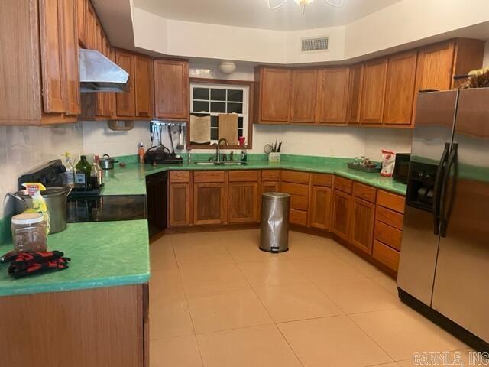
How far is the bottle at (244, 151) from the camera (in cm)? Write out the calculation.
Opposite edges: (244, 143), (243, 162)
True size ≈ 29.0 cm
Apparent size = √((244 - 243)² + (162 - 143)²) = 19 px
Focal length ≈ 370 px
Distance from the camera = focal length · true size / apparent size = 370 · 29.0 / 19 = 564.7 cm
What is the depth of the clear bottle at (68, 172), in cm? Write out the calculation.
Opposite edges: (68, 151), (71, 188)
True size ≈ 30.5 cm
Apparent size = √((71 - 68)² + (188 - 151)²) = 37 px
Distance from the camera = focal length · true size / apparent size = 370 · 30.5 / 37 = 305.0 cm
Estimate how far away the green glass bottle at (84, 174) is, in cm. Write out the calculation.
Opposite edges: (83, 154), (82, 190)
True size ≈ 29.6 cm
Apparent size = √((83 - 82)² + (190 - 154)²) = 36 px
Distance from the camera = focal length · true size / apparent size = 370 · 29.6 / 36 = 304.2 cm
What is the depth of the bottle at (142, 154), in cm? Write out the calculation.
Opposite edges: (141, 142), (141, 163)
True size ≈ 27.6 cm
Apparent size = 163 - 142 = 21 px
Distance from the camera = focal length · true size / apparent size = 370 · 27.6 / 21 = 486.3 cm
